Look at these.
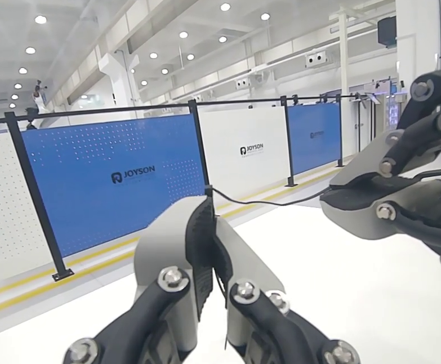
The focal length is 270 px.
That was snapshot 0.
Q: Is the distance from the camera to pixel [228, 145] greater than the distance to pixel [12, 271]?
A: Yes
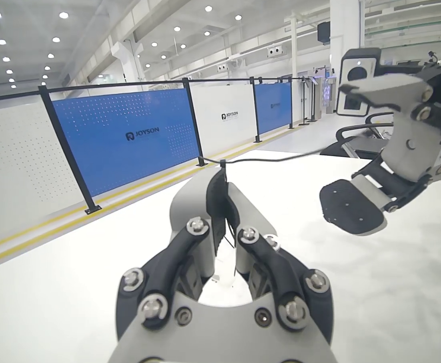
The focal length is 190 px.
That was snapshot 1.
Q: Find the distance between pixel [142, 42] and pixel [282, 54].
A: 16.1 feet
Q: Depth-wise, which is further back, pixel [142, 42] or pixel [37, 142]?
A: Pixel [142, 42]
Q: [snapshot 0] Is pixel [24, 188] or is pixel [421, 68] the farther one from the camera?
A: Pixel [421, 68]
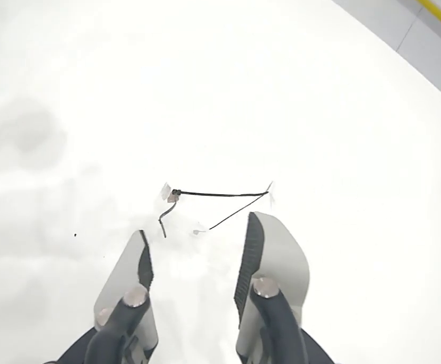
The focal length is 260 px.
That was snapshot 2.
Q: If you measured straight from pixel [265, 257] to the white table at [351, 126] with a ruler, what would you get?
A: 1.0 feet
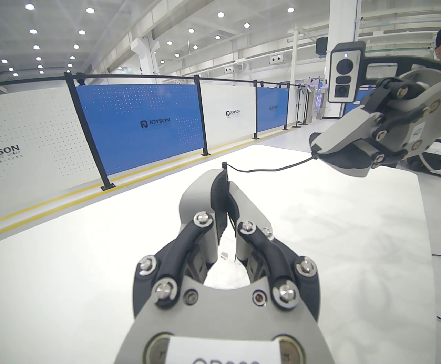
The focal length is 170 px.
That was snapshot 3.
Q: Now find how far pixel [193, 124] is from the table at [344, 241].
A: 7.9 feet
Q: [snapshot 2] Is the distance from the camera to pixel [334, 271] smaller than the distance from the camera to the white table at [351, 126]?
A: Yes
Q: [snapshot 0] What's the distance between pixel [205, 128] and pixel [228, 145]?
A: 1.0 feet
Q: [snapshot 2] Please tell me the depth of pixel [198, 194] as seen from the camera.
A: 0.8 feet
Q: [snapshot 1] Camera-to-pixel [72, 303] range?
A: 0.8 feet
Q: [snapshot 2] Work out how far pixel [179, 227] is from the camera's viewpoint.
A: 0.8 feet
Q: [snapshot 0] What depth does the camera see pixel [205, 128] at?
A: 8.6 feet
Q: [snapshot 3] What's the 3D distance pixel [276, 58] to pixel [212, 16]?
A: 9.3 feet
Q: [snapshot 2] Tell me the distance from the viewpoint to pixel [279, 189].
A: 0.9 feet
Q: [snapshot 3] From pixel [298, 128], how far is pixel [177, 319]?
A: 15.0 feet
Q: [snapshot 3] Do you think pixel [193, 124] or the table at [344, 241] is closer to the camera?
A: The table at [344, 241]
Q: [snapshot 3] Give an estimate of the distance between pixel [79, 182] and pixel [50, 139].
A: 1.4 feet
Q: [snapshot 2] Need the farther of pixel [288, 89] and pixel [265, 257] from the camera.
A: Pixel [288, 89]
